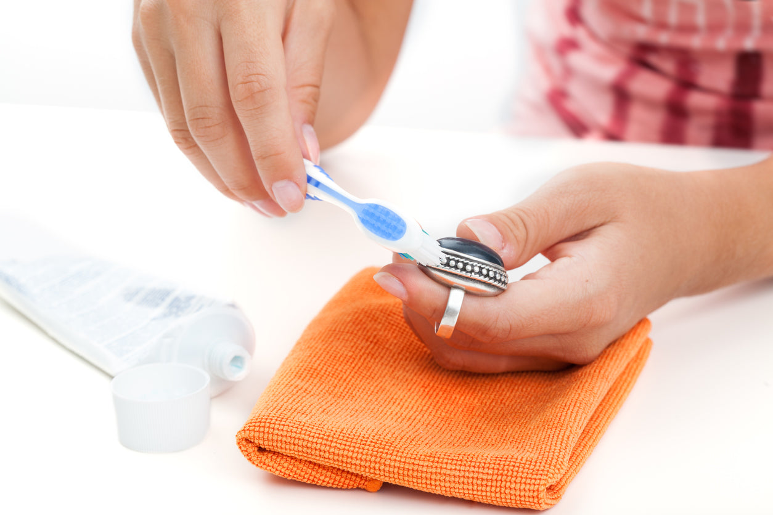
Operator: What distance separates the orange microfiber cloth at (x=428, y=411) from the camera?
Robot: The camera is 15.8 inches from the orange microfiber cloth at (x=428, y=411).
Operator: i need the depth for the black oval gemstone at (x=471, y=249)
Robot: Maybe 15.2 inches.
Operator: At what distance from the camera does the white plastic cap at (x=161, y=407) appear?
Robot: Estimated at 15.0 inches.
Operator: From the viewpoint of this shot, is the toothbrush at (x=376, y=219) under 8 inches away? Reply YES or NO.
Robot: NO.
Operator: Tell me the distance from the viewpoint to the spot at (x=590, y=241).
Robot: It's roughly 17.2 inches from the lens.
Operator: how far is it the white plastic cap at (x=161, y=407) to the toothbrush at (x=376, y=219)
Robot: They're about 3.8 inches apart.
Operator: Can you tell how far the ring with black stone at (x=465, y=276) is from the camera?
Robot: I'd say 15.1 inches.
Operator: Looking at this photo, what's the depth of the spot at (x=201, y=313)?
Robot: 17.0 inches, roughly.
